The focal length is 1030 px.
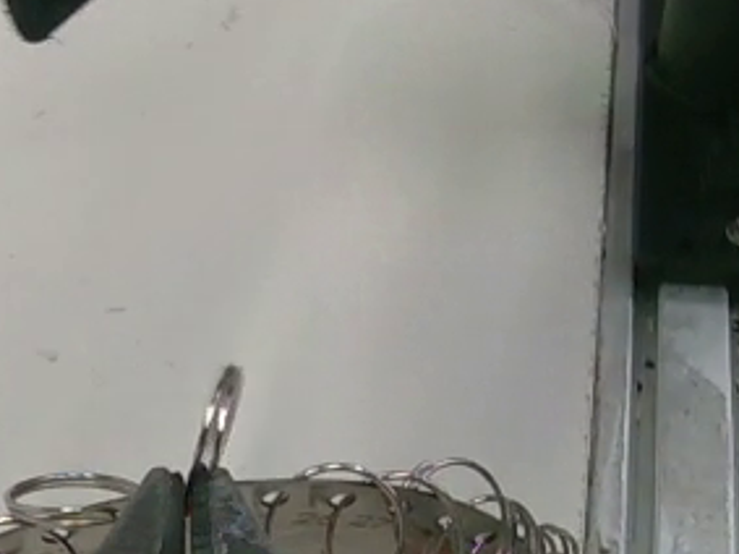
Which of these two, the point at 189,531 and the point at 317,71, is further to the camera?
the point at 317,71

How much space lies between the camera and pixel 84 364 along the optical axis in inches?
14.03

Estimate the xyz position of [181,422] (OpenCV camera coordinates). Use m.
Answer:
(-0.063, 0.049, 0.338)

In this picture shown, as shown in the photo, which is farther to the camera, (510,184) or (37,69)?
(37,69)

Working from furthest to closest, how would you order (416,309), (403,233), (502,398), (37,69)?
1. (37,69)
2. (403,233)
3. (416,309)
4. (502,398)

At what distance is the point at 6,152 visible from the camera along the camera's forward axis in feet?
1.425

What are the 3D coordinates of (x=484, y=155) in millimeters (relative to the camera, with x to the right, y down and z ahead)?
(43, -46, 412)

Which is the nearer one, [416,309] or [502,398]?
[502,398]

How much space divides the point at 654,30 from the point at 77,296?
24.9cm

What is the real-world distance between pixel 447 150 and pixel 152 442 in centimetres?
16.7

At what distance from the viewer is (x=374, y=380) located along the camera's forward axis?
34.6 centimetres

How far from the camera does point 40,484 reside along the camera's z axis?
0.315m

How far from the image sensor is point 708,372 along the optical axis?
34.6cm

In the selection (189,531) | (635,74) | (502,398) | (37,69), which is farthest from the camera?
(37,69)

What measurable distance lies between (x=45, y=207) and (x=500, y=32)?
206 millimetres

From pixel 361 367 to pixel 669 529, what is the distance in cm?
10.7

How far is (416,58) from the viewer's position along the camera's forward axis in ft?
1.484

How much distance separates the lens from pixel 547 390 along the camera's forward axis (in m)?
0.340

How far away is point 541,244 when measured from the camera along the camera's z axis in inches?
14.99

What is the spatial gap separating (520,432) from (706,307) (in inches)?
3.20

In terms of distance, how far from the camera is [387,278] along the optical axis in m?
0.374

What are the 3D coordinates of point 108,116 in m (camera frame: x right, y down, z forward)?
(-0.114, -0.071, 0.444)

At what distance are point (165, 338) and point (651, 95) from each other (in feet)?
0.668
